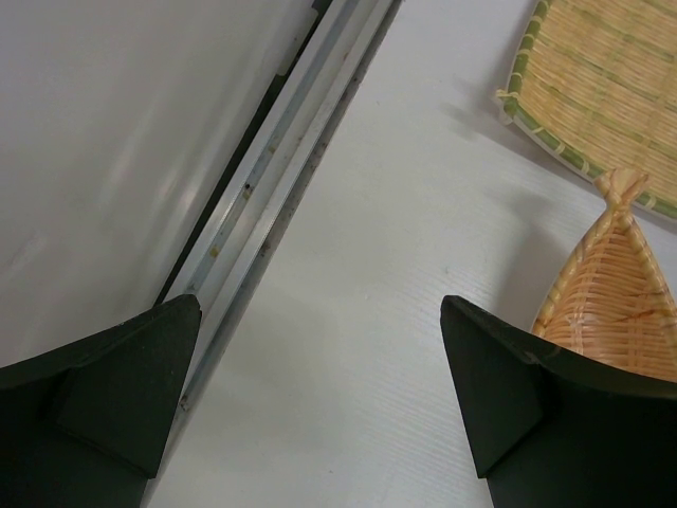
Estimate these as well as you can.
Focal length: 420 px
Measure how far the spot at 480,265 and the leaf-shaped orange plate near 619,291 are from each other. In cm, please. Leave out the unit.

7.8

Measure how far the spot at 538,130 and the spot at 174,122 are from each other. In cm, please. Leave out the unit.

24.6

Measure how far the spot at 135,375 and the spot at 406,355 are from each other. In cm, please. Leave out the unit.

17.8

Measure how far the spot at 382,214 and the spot at 421,100 are from each other. In cm, please. Leave out the unit.

8.4

Depth to the leaf-shaped orange plate near 619,291, please. In cm, please. Leave out the unit.

23.8

I'd like the distance from the camera to the spot at 382,214. In cm, please. Leave out the unit.

26.4

